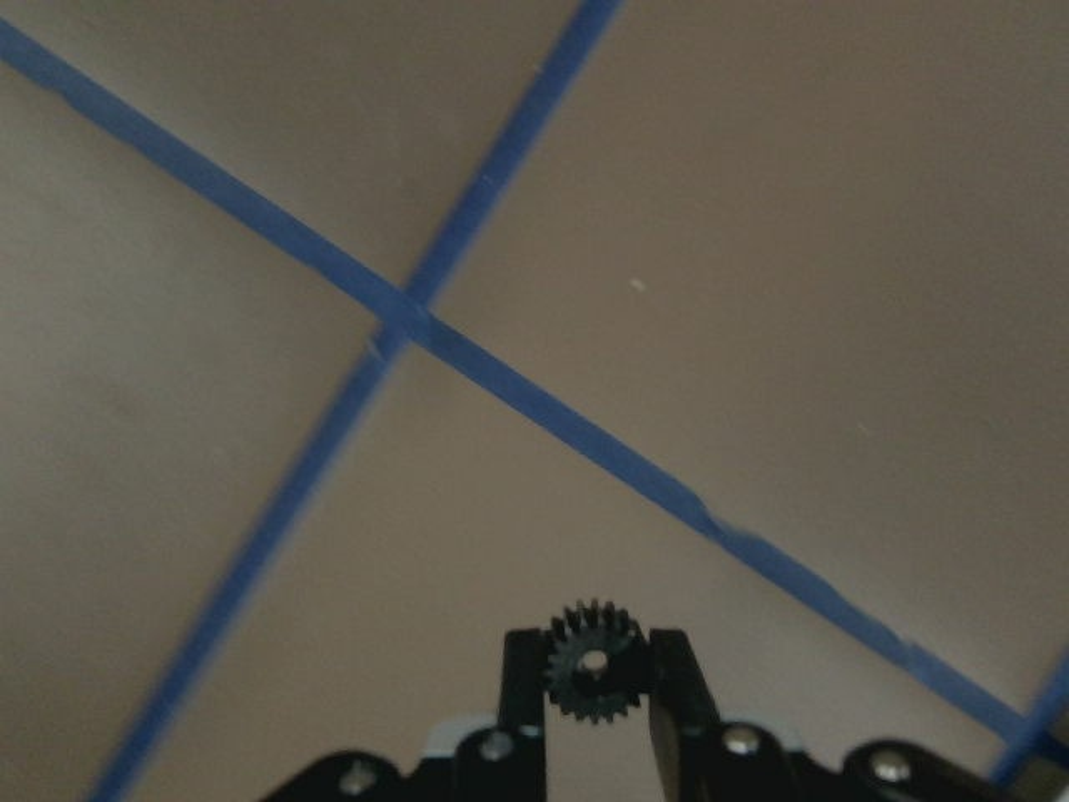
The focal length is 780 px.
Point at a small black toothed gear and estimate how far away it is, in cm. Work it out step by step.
Pixel: (595, 689)
Edge pixels: (593, 722), (598, 604)
Apparent size = sqrt((598 - 593)^2 + (722 - 604)^2) = 118 px
True size ≈ 2.3 cm
Depth = focal length * true size / apparent size = 780 * 2.3 / 118 = 15.2 cm
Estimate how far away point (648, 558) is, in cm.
24.9
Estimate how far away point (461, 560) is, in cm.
24.7
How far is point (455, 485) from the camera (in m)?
0.244
